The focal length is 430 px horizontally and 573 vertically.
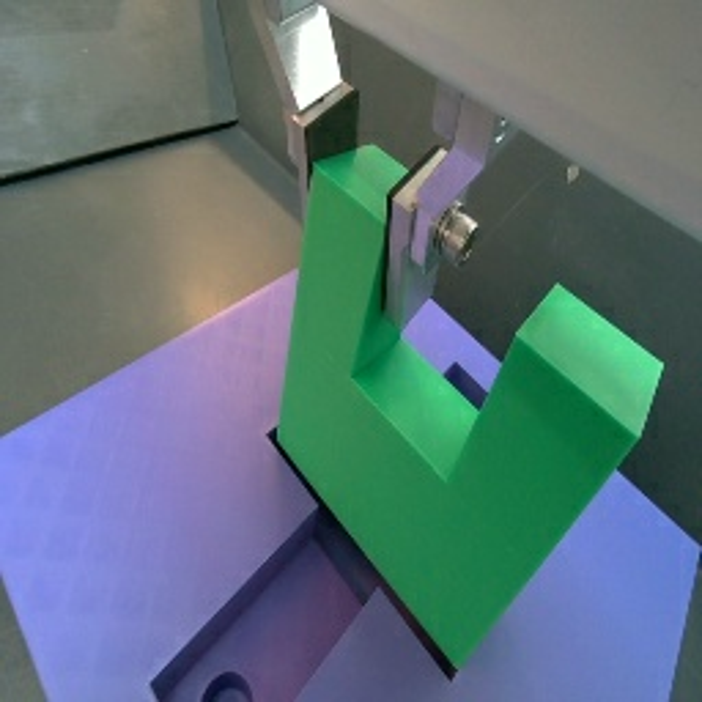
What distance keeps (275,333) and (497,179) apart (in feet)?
0.611

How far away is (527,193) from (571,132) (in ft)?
0.821

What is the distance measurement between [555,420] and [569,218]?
22.0 cm

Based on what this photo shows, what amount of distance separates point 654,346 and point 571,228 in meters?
0.074

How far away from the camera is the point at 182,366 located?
0.204m

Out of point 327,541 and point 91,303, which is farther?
point 91,303

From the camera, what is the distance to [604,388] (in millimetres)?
96

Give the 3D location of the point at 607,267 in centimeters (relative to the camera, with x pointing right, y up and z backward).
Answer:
(16.9, 4.0, -27.1)

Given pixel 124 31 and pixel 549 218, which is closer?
pixel 549 218

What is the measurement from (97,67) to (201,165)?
0.106m

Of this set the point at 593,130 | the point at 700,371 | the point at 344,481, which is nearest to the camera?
the point at 593,130

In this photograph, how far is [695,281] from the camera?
0.243 m

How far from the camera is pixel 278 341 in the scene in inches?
8.90

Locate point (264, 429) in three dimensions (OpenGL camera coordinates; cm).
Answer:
(-3.6, -2.7, -19.5)

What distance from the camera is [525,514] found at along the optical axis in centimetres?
11.4

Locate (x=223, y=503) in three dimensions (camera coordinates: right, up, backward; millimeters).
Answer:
(-48, -46, -171)

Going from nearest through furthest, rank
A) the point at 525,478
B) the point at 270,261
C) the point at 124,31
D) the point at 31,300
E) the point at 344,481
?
1. the point at 525,478
2. the point at 344,481
3. the point at 31,300
4. the point at 270,261
5. the point at 124,31

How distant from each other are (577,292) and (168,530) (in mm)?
268

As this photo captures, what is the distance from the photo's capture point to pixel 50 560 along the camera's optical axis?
0.482 ft

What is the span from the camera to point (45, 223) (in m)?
0.321

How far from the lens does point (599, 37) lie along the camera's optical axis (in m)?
0.062

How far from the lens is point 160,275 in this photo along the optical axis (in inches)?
12.37

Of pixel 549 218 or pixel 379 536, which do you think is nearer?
pixel 379 536
